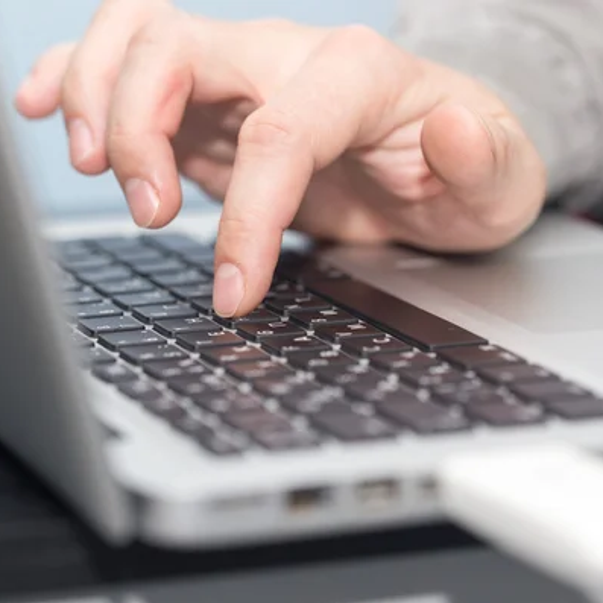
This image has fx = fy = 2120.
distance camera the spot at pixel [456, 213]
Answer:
806 mm or so.
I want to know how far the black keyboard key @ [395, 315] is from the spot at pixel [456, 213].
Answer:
Around 112 mm.
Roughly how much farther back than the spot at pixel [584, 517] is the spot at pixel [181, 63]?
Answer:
Approximately 287 mm.
